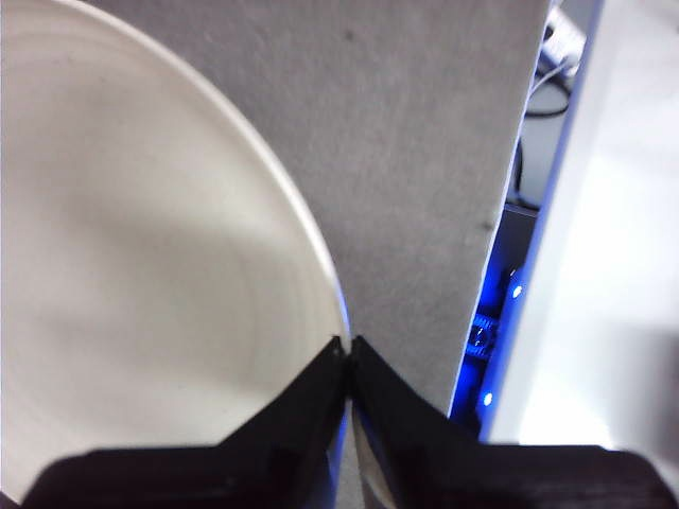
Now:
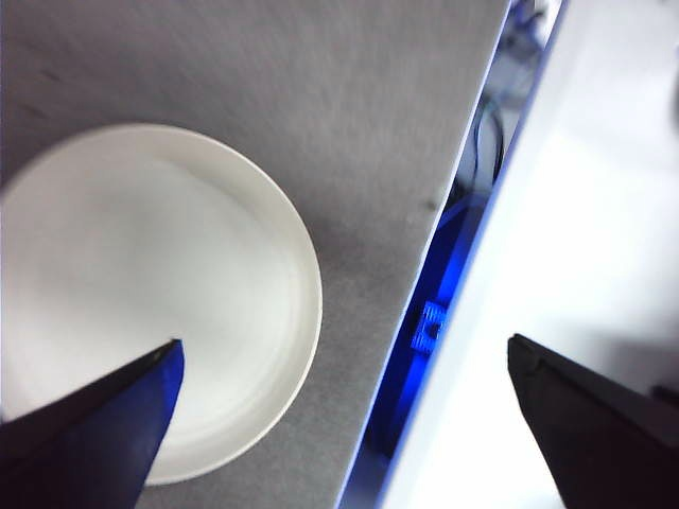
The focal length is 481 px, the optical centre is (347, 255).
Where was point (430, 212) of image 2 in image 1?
[486, 232]
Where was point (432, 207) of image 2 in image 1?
[487, 227]
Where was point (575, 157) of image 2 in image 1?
[615, 173]
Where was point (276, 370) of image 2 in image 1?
hidden
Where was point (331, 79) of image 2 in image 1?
[385, 122]
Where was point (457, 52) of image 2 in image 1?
[497, 89]
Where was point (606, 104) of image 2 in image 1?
[638, 123]
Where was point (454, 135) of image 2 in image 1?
[501, 162]
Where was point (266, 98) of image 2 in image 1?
[329, 143]
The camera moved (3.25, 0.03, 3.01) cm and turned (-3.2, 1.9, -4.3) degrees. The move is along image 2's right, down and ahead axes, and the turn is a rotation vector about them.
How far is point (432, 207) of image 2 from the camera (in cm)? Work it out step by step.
Match in image 1: (487, 227)
Lens distortion: small
With the camera's turn undone = (487, 227) rotated by (3.2, -1.9, 4.3) degrees = (473, 210)
Parallax in x = 473 - 432 = 41 px
Pixels from centre = 473 - 347 = 126 px
Depth = (focal length · move right - pixels from centre · move ahead) / parallax = (481 · 3.25 - 126 · 3.01) / 41 = (1563.25 - 379.26) / 41 = 1183.99 / 41 = 28.9 cm
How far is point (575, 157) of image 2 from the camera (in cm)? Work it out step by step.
Match in image 1: (615, 173)
Lens distortion: small
With the camera's turn undone = (615, 173) rotated by (3.2, -1.9, 4.3) degrees = (603, 166)
Parallax in x = 603 - 575 = 28 px
Pixels from centre = 603 - 347 = 256 px
Depth = (focal length · move right - pixels from centre · move ahead) / parallax = (481 · 3.25 - 256 · 3.01) / 28 = (1563.25 - 770.56) / 28 = 792.69 / 28 = 28.3 cm
